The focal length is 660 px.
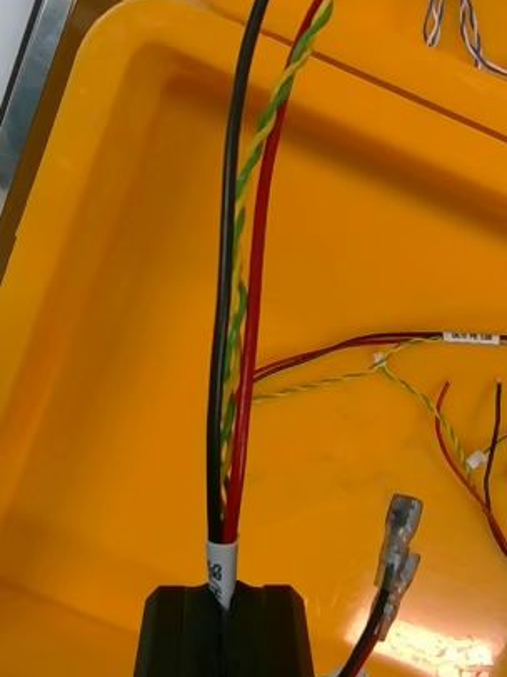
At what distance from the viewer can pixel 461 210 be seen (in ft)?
0.91

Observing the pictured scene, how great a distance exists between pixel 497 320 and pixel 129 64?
0.19 metres

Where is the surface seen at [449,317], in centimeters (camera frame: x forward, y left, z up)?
(29.3, -8.6, 0.9)

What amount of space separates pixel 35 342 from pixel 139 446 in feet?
0.30

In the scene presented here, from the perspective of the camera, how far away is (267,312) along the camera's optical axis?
0.962ft

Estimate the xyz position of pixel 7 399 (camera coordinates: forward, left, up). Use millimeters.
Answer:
(240, 90, -22)

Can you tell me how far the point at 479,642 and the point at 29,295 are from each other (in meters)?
0.28

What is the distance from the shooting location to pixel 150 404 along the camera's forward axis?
309mm

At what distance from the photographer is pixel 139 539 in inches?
13.03

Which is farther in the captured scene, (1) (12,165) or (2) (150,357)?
(2) (150,357)

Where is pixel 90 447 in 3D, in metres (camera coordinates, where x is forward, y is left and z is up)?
(0.316, 0.078, -0.052)

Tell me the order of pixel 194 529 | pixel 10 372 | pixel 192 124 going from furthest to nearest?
pixel 194 529 > pixel 192 124 > pixel 10 372

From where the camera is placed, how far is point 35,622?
13.00 inches

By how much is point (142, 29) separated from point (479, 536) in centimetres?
27.0

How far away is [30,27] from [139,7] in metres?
0.09

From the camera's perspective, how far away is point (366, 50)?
20.2cm

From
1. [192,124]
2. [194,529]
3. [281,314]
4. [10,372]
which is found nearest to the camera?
[10,372]

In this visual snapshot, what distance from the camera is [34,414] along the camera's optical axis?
307mm

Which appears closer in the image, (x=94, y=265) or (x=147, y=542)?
(x=94, y=265)

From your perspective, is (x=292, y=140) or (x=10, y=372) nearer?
(x=10, y=372)

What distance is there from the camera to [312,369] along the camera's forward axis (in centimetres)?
30.1

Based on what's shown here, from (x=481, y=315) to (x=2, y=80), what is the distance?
0.23 meters

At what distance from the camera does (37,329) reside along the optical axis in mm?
238
